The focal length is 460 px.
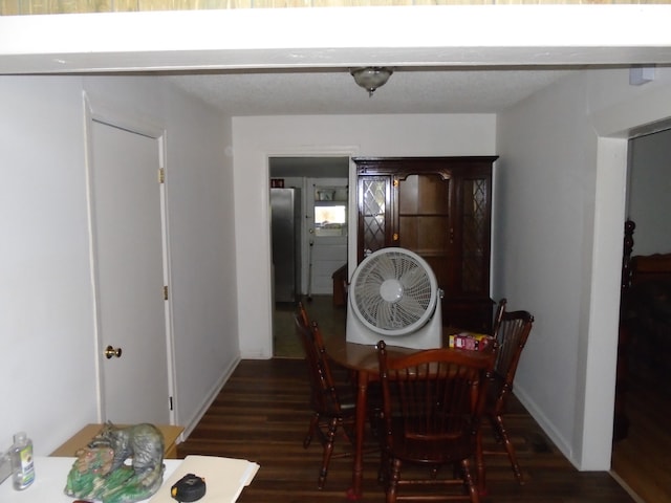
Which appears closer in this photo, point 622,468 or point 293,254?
point 622,468

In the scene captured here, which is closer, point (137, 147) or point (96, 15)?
point (96, 15)

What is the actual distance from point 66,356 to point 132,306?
0.58 m

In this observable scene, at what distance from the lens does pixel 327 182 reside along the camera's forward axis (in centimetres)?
737

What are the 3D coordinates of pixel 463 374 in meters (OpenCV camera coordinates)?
(0.56, 0.54, 2.04)

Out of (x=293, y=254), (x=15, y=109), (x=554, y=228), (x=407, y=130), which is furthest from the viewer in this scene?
(x=293, y=254)

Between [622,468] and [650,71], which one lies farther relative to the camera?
[622,468]

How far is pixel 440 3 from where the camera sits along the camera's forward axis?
1.07 m

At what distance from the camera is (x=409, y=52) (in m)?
1.11

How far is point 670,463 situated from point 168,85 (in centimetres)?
362

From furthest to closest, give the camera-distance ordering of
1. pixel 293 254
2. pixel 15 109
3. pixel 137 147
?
pixel 293 254 > pixel 137 147 > pixel 15 109

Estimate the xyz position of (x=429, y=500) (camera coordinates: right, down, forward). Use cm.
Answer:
(46, 122, 228)

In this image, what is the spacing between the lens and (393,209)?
385 centimetres

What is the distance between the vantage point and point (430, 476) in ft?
8.19

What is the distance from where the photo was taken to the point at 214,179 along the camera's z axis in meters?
3.65

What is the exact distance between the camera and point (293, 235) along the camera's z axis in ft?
21.7

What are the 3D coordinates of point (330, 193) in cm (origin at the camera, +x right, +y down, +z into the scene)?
(-7, -92, 735)

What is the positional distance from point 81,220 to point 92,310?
1.23 feet

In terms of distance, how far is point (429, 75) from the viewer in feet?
9.18

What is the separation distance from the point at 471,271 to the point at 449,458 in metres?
2.10

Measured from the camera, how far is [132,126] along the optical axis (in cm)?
230

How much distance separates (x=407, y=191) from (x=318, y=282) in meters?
3.93

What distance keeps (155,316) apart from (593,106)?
8.58ft
